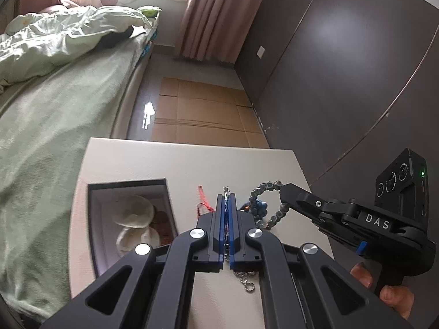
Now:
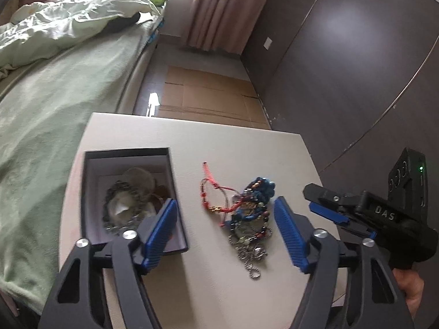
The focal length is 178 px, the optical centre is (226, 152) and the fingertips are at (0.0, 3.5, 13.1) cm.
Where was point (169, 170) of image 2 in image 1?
[167, 200]
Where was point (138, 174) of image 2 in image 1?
[138, 201]
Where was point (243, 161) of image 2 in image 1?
[236, 182]
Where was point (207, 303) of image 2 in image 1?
[208, 314]
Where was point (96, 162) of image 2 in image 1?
[98, 192]
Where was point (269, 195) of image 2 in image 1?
[262, 215]
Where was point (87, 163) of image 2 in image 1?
[90, 193]
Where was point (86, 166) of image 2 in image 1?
[89, 197]
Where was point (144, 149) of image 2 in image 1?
[143, 180]
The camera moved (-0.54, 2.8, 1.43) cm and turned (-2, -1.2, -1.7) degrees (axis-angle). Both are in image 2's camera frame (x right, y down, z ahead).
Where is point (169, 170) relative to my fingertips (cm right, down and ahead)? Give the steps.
Same point in image 1: (167, 200)
Lens distortion: too large to triangulate
Depth by eye ≈ 18.4 cm
Right of the camera ≈ -6.1 cm
Down from the camera ≈ 1.9 cm
Offset = (right, down, depth) - fingertips = (-6.1, 1.9, 18.4) - (0.0, 3.5, 13.1) = (-6.1, -1.6, 5.3) cm
Between the fingers? no
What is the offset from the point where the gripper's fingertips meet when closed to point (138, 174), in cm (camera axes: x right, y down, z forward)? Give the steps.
Same point in image 1: (138, 201)
Lens distortion: too large to triangulate
Depth by eye ≈ 19.9 cm
Right of the camera ≈ -10.8 cm
Down from the camera ≈ 2.6 cm
Offset = (right, down, depth) - fingertips = (-10.8, 2.6, 19.9) - (0.0, 3.5, 13.1) = (-10.8, -0.9, 6.8) cm
Between the fingers? no
